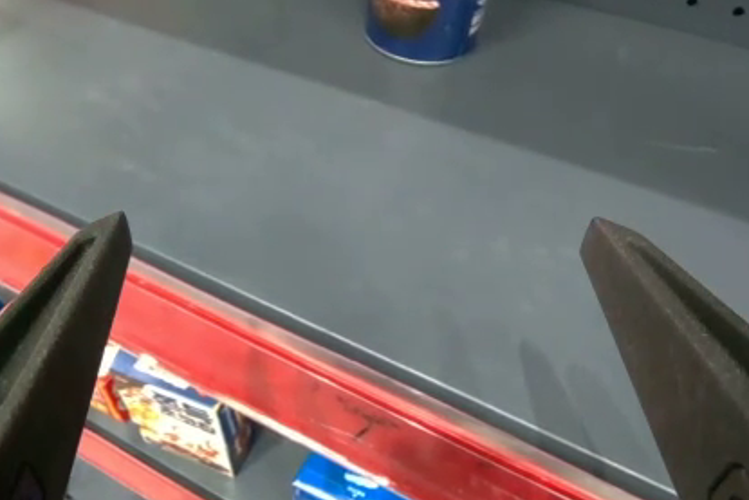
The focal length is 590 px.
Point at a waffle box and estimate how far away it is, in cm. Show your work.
Position in the image: (186, 423)
Endpoints: (113, 376), (242, 458)
Size in pixels = √((242 - 113)² + (458 - 376)²) = 153 px
Physical size ≈ 14.6 cm
Depth = focal length × physical size / size in pixels = 590 × 14.6 / 153 = 56.3 cm
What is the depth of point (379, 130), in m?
0.336
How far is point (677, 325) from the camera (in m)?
0.093
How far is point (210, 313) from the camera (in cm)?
27.2
